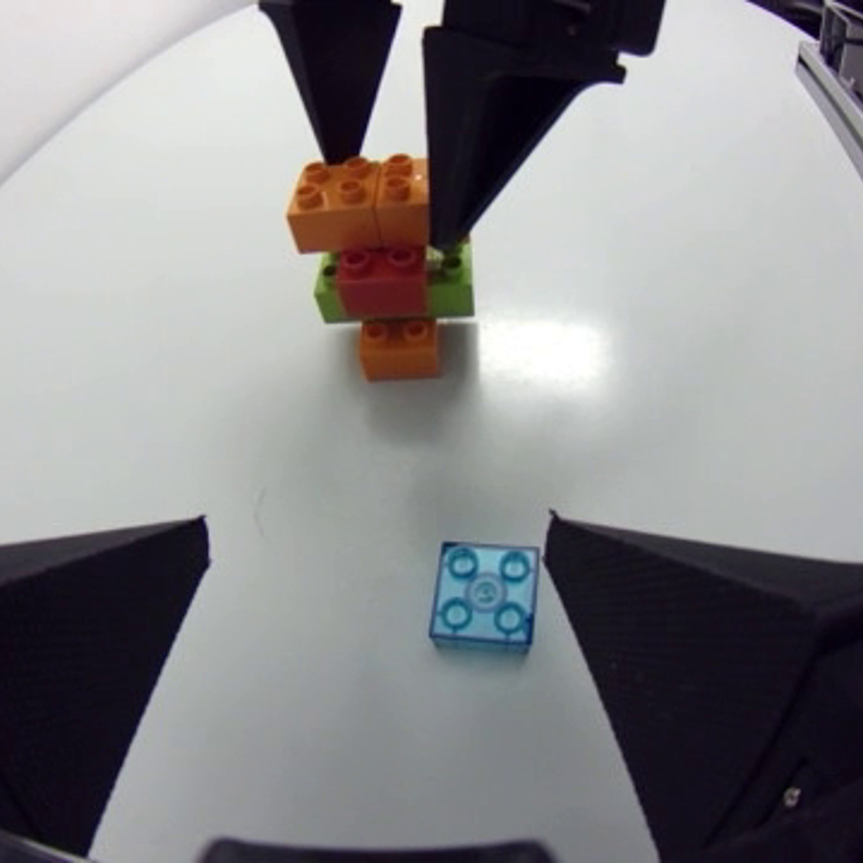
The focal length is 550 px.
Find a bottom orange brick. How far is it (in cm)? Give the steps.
Location: (401, 344)
Opposite edges: (358, 351), (437, 347)
Size in the image = sqrt((437 - 358)^2 + (351 - 347)^2) = 79 px
Physical size ≈ 3.2 cm
Depth = focal length * physical size / size in the image = 550 * 3.2 / 79 = 22.3 cm
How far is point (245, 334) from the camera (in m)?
0.266
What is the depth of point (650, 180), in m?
0.278
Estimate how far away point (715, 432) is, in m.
0.184
